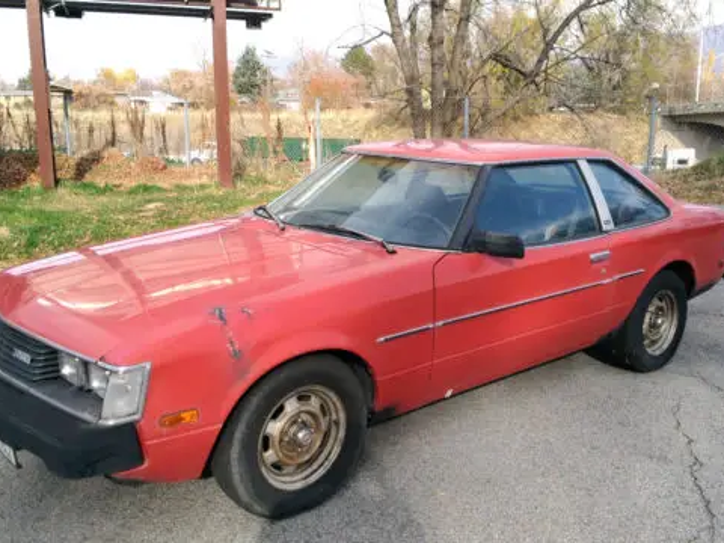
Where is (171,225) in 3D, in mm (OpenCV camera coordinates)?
(-2625, -635, 10093)

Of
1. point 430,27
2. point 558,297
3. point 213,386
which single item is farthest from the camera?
point 430,27

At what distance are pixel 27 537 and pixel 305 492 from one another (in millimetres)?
1095

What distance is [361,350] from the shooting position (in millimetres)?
3102

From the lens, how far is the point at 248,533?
2.93 meters

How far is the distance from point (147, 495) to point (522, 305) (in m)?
2.04

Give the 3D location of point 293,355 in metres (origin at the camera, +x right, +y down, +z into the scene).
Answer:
(-0.27, 0.33, 2.84)

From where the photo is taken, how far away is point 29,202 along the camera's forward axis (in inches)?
473

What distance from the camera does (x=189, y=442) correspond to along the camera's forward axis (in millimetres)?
2686

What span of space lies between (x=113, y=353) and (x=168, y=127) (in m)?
18.0

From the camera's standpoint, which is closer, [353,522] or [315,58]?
[353,522]

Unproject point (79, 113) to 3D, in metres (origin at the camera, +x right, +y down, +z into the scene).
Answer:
(-8.28, -4.63, 21.65)

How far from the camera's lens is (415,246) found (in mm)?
3533

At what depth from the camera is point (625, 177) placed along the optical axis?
15.4 feet

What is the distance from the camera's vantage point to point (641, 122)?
30983 millimetres

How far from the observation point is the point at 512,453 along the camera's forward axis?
11.9 feet

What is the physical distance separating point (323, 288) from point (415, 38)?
1303 centimetres

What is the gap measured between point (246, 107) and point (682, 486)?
17.4m

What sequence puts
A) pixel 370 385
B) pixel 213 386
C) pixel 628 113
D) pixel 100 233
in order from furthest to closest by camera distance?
pixel 628 113 > pixel 100 233 > pixel 370 385 > pixel 213 386

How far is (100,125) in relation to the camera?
60.0 ft

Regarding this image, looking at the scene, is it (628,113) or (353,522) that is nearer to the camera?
(353,522)

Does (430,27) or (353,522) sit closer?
(353,522)

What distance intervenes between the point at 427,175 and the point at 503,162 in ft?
1.40
